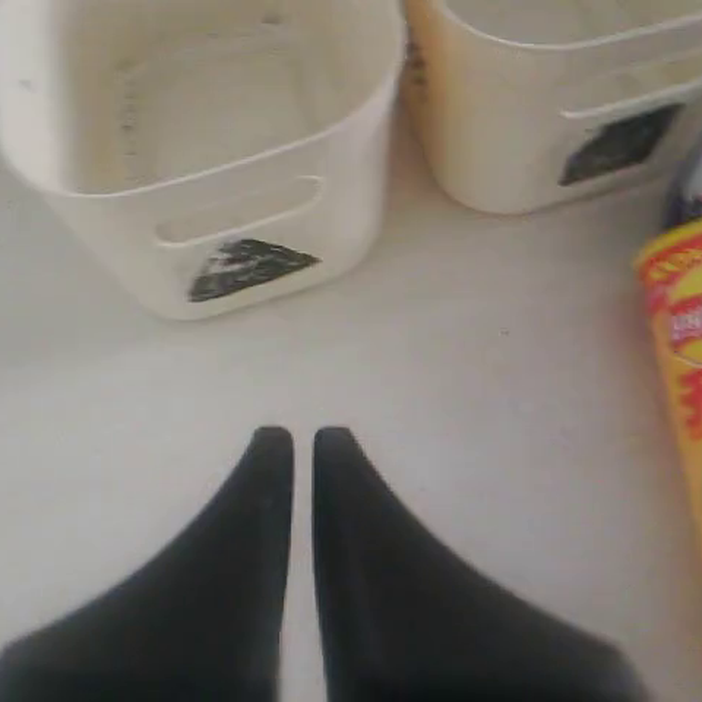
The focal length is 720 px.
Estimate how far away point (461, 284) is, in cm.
42.0
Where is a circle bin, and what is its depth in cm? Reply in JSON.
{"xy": [205, 138], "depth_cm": 49.8}
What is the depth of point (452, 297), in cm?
41.7
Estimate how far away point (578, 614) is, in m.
0.34
